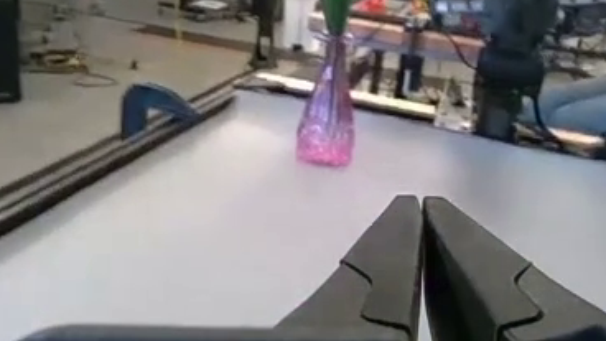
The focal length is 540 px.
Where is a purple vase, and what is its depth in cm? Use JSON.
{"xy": [326, 126], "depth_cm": 58.2}
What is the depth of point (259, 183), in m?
0.519
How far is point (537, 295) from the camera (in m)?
0.065
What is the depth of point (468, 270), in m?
0.073
